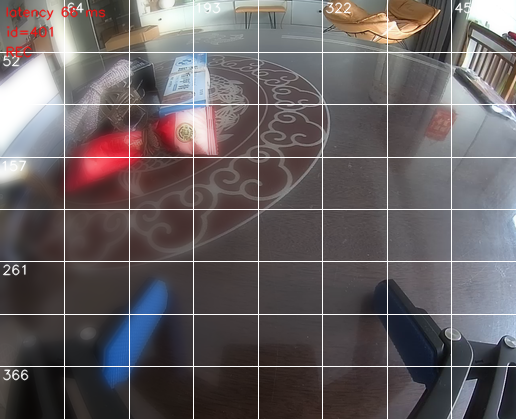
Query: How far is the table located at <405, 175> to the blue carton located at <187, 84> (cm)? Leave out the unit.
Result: 19.2
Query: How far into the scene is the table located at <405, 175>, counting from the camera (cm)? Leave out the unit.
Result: 15.0
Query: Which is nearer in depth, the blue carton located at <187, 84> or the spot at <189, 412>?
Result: spot at <189, 412>
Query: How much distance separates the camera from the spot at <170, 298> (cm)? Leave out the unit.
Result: 10.8
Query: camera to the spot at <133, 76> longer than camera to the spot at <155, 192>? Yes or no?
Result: Yes.
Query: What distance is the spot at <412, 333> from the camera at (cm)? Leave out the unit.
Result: 6.5
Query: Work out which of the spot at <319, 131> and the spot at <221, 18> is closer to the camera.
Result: spot at <319, 131>
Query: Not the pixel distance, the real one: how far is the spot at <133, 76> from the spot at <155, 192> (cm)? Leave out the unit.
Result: 11.8
